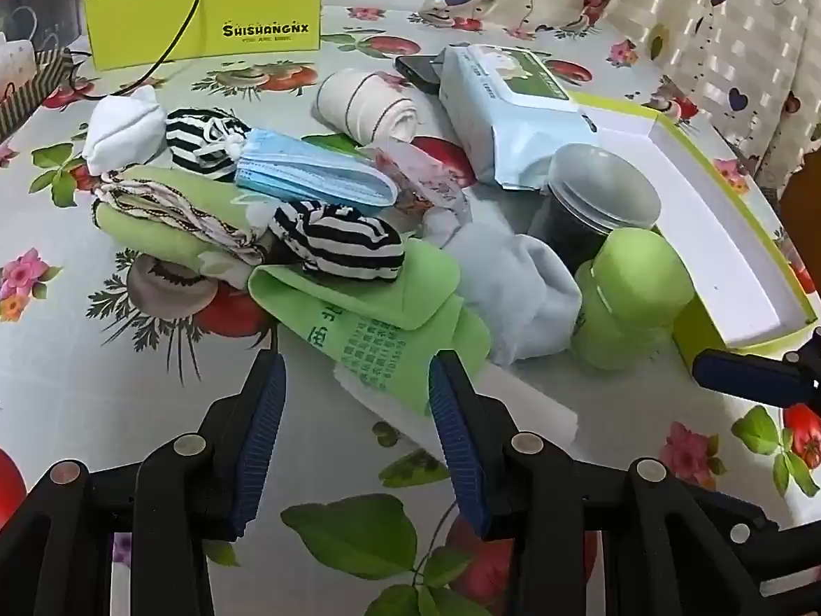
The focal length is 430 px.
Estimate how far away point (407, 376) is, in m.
0.156
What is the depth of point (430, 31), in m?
0.533
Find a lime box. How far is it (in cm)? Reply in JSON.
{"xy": [208, 22], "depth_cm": 40.1}
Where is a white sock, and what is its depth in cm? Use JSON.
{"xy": [121, 130], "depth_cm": 24.4}
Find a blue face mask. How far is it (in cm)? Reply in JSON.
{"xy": [313, 179], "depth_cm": 21.6}
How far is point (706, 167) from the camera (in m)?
0.302
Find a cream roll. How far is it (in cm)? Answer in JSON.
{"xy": [367, 109], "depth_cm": 28.0}
